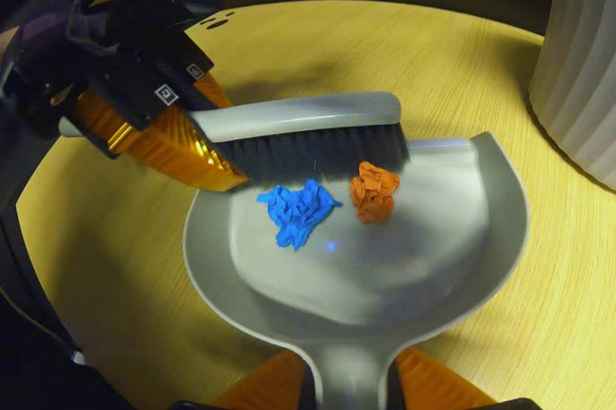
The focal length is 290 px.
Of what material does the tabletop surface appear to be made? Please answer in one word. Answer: Wood
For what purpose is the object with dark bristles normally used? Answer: Sweeping up debris
How far back from the lens is the crumpled orange scrap near 374,190 in cm? Answer: 16.7
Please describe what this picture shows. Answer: A robotic gripper holds a brush over a grey dustpan containing a crumpled blue piece and a crumpled orange piece, above a yellowish wood-grain table.
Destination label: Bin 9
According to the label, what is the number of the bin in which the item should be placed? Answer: The item should be placed in bin 9.
Judging by the image, how wide do you think the crumpled orange scrap near 374,190 is in cm? Answer: 2.8
